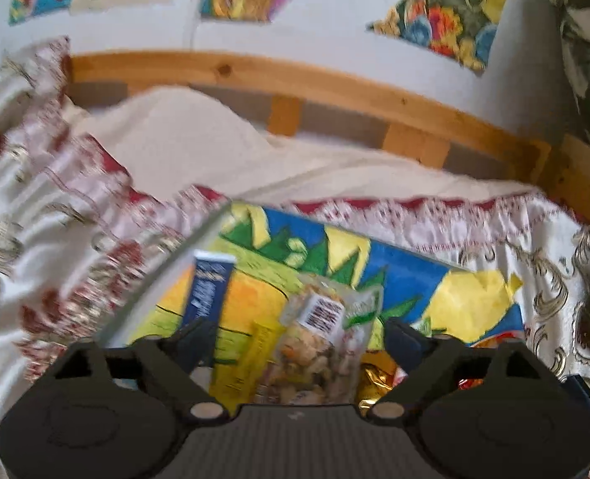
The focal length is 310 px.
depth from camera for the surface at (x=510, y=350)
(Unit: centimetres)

7.3 centimetres

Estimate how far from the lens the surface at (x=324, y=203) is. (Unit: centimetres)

39.6 centimetres

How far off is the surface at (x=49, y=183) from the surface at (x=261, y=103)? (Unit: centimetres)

32.8 centimetres

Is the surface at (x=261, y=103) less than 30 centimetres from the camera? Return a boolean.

False

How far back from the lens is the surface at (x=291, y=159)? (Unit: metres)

0.421 metres

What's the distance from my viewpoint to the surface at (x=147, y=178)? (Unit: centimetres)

37.6 centimetres

